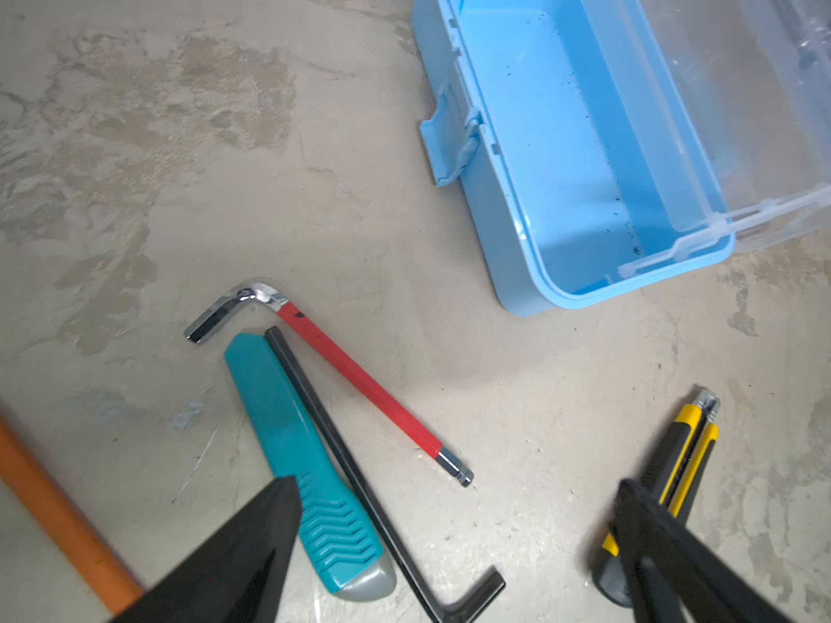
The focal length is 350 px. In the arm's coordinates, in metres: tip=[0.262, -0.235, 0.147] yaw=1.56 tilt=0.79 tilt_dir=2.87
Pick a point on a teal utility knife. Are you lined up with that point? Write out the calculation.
Teal utility knife: at (343, 546)
Spot straight below the gripper: (397, 451)
Offset right in the picture ~ -0.029 m
Offset up in the picture ~ -0.042 m
Picture right, in the arm's axes = (cos(yaw), sin(yaw)) = (cos(1.56), sin(1.56)) = (0.011, 1.000)
Picture up, in the arm's axes = (-sin(yaw), cos(yaw)) = (-1.000, 0.011)
Move = offset right * picture right + offset up * picture up = -0.029 * (0.011, 1.000) + (-0.042) * (-1.000, 0.011) = (0.042, -0.029) m
New position = tip + move = (0.262, -0.235) + (0.042, -0.029) = (0.304, -0.264) m
Length of the move = sqrt(0.042**2 + (-0.029)**2) = 0.051 m
Lined up (within 0.02 m)? 0.051 >= 0.02, so no
